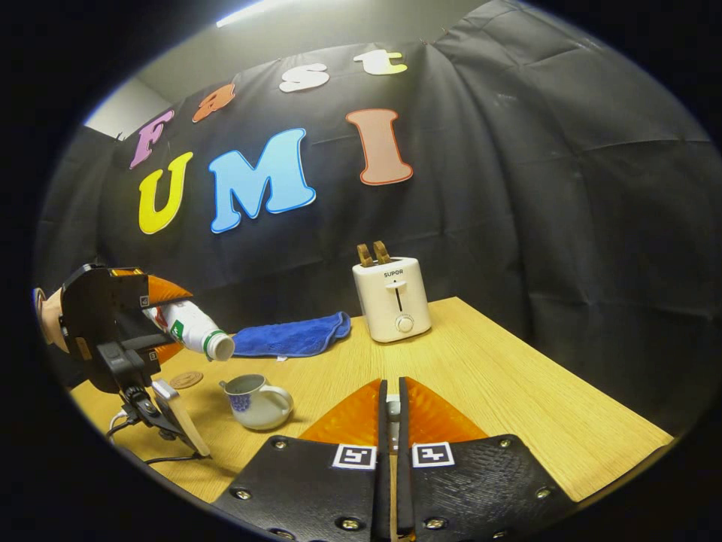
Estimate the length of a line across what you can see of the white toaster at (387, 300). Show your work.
True span ≈ 12.4 cm
Edges: (361, 306), (424, 292)
Apparent span = √((424 - 361)² + (306 - 292)²) = 65 px
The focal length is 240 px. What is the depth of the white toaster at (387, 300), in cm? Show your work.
Depth = focal length × true span / apparent span = 240 × 12.4 / 65 = 45.8 cm
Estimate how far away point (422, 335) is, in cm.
45.7
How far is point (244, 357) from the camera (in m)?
0.46
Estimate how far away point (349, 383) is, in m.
0.32
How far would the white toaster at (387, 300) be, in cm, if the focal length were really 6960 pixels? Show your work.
Depth = focal length × true span / apparent span = 6960 × 12.4 / 65 = 1327.8 cm
